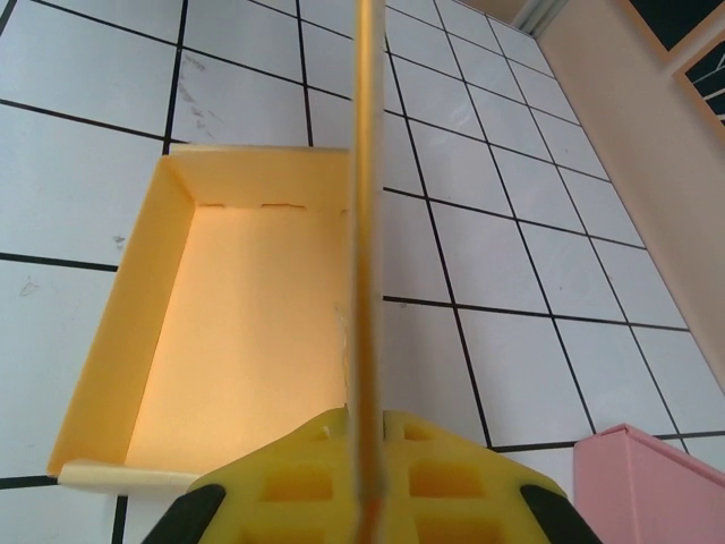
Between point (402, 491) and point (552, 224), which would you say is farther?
point (552, 224)

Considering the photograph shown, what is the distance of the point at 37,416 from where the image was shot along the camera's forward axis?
183 mm

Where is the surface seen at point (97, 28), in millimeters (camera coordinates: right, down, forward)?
(-183, -171, 306)

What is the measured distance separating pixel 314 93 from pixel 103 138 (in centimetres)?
17.6

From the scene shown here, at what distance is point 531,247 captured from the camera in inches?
15.92

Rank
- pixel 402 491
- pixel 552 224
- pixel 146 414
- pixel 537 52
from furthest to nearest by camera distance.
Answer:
pixel 537 52 → pixel 552 224 → pixel 146 414 → pixel 402 491

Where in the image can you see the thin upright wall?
[365,227]

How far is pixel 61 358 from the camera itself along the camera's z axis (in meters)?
0.198

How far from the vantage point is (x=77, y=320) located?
0.208m

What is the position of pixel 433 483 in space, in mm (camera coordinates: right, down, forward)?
(11, 32, 70)

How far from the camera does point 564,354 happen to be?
1.147 ft

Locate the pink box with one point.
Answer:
(651, 487)

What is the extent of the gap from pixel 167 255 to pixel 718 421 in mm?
470

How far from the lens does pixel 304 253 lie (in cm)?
25.3

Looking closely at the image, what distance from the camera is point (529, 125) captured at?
1.741 ft

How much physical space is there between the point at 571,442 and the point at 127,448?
0.900 feet

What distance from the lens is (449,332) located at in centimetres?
30.9

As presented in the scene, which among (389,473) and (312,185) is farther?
(312,185)

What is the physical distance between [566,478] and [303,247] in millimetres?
226
